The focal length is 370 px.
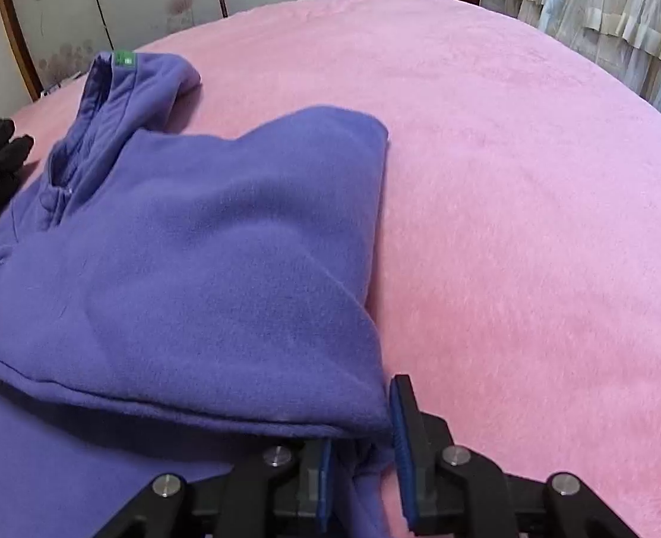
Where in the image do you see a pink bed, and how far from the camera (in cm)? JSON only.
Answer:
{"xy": [571, 251], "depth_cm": 14.3}

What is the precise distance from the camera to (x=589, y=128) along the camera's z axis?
0.706 ft

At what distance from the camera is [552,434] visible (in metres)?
0.097

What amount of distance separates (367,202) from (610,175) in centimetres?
16.5

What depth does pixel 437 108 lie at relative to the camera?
0.814 ft

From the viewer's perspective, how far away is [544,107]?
0.783ft

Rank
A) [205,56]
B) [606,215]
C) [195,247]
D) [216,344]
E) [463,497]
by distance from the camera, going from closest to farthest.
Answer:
[463,497]
[216,344]
[195,247]
[606,215]
[205,56]

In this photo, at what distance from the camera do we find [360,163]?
0.573 ft

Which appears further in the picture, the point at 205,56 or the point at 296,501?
the point at 205,56

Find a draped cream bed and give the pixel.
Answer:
[660, 19]

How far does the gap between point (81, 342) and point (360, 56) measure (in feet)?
1.289

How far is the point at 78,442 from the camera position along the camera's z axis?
4.56 inches

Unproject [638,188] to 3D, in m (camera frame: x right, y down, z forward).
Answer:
(0.195, -0.056, 0.165)

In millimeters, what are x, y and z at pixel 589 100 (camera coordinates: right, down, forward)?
(235, -164, 247)

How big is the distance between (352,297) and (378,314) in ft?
0.098

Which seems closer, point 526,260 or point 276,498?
point 276,498

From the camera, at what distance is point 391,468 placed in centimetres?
10.2

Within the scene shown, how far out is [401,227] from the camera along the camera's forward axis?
0.555 feet

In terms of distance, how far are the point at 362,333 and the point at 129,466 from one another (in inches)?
4.07
